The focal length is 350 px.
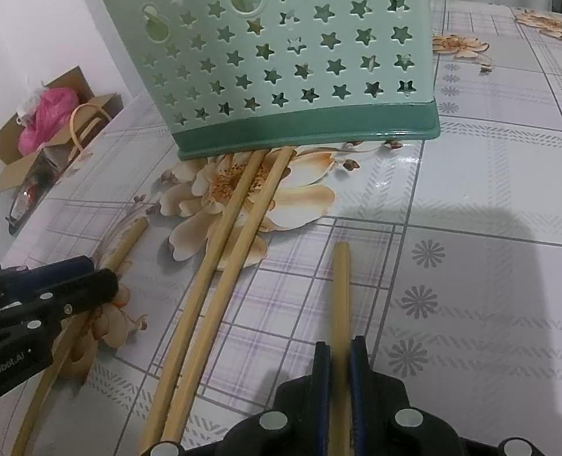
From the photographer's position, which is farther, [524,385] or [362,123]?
[362,123]

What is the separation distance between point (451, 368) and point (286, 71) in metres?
0.173

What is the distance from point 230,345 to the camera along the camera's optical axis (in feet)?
0.476

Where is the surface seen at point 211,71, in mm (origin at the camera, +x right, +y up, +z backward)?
(-45, 96, -200)

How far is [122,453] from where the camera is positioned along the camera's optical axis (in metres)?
0.124

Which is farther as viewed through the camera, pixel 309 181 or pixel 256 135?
pixel 256 135

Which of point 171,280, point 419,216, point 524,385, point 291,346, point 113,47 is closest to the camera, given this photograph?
point 524,385

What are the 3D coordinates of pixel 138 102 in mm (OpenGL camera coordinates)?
(-186, 162, -407)

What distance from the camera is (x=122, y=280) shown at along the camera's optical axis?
0.195m

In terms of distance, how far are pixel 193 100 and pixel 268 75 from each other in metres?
0.056

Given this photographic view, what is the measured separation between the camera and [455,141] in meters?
0.188

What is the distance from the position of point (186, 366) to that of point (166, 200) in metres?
0.127

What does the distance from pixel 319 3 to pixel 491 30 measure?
0.959 ft

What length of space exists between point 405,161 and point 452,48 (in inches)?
7.57

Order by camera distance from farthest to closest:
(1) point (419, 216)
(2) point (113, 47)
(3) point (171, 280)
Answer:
(2) point (113, 47), (3) point (171, 280), (1) point (419, 216)

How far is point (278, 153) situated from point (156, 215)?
0.294 feet

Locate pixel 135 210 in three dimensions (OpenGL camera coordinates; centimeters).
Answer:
(-10.5, 1.4, -23.8)

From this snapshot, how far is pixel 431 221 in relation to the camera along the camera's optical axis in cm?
15.5

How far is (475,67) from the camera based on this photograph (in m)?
0.248

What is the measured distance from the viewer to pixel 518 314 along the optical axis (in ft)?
0.367

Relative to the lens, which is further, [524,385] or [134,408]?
[134,408]

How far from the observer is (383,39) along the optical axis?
0.524 feet

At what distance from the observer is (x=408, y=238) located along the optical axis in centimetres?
15.3
